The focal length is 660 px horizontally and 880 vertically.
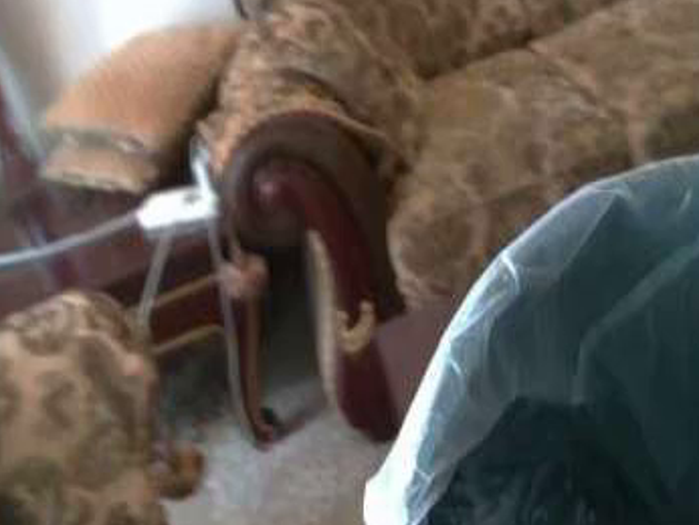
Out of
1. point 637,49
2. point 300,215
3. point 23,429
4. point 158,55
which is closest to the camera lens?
point 23,429

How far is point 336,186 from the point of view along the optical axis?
1.358 meters

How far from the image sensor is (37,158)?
1.910 m

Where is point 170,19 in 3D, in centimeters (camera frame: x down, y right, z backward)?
(-54.8, -54.0, -205.3)

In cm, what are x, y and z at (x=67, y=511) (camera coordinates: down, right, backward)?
(25.2, -37.9, -86.2)

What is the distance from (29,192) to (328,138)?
104.2 cm

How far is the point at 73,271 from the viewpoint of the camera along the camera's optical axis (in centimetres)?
148.4

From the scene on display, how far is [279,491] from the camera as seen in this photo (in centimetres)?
151.4

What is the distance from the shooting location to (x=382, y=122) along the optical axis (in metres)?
1.449

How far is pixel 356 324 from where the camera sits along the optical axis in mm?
1398

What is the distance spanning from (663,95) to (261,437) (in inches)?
40.78

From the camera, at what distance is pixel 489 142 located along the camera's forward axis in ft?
4.739

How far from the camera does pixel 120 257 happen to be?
147.1cm

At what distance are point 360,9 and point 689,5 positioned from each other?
31.85 inches

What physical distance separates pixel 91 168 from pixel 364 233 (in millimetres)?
750

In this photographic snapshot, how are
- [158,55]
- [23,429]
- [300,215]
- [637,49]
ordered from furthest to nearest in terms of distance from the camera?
[158,55] → [637,49] → [300,215] → [23,429]

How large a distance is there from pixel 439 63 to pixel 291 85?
57.2 centimetres

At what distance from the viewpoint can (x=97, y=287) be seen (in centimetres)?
141.5

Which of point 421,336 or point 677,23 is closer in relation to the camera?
point 421,336

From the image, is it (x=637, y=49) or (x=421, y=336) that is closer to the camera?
(x=421, y=336)

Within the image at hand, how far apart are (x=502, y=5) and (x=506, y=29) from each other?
0.048m

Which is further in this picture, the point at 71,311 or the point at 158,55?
the point at 158,55

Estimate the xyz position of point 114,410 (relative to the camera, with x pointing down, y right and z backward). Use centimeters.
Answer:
(15.3, -32.1, -88.6)
